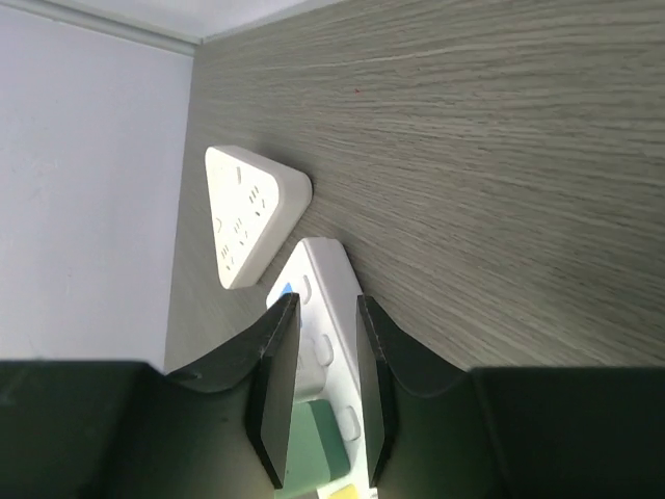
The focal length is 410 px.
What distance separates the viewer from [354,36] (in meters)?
0.261

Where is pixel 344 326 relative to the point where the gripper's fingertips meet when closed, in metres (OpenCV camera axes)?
(0.008, 0.025, 0.075)

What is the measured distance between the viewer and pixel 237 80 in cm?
46.3

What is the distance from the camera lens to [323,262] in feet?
0.813

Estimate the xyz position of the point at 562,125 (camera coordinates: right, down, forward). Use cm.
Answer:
(8.3, -4.5, 14.6)

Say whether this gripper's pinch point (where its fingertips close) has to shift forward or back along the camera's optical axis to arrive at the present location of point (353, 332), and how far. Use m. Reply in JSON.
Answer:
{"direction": "forward", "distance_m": 0.076}

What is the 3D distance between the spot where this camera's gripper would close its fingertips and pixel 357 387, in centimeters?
8.1

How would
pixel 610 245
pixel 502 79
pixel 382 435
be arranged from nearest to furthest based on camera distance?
pixel 382 435, pixel 610 245, pixel 502 79

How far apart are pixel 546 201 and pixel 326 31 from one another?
0.708ft

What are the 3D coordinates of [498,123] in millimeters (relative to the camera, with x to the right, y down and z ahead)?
(69, -53, 169)

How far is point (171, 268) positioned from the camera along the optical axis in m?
0.800

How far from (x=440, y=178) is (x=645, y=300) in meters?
0.100

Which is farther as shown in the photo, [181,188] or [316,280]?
[181,188]

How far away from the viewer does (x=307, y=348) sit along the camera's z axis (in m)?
0.239

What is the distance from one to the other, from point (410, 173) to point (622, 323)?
11.9 centimetres

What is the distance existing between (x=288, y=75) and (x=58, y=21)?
0.477 m

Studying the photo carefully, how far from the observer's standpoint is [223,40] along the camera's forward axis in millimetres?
514

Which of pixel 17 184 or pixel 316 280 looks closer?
pixel 316 280

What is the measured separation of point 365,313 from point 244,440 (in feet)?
0.183

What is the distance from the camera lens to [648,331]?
0.405ft

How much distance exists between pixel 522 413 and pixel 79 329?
2.938 feet

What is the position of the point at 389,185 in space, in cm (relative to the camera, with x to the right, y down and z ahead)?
(3.1, -3.6, 23.0)

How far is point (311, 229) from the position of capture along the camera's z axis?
0.306 meters

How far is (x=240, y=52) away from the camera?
45.7cm

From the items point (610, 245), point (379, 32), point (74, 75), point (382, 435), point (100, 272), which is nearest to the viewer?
point (382, 435)

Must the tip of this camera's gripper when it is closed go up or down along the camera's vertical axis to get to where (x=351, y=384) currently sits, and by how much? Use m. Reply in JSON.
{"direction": "down", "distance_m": 0.052}

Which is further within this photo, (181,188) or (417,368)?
(181,188)
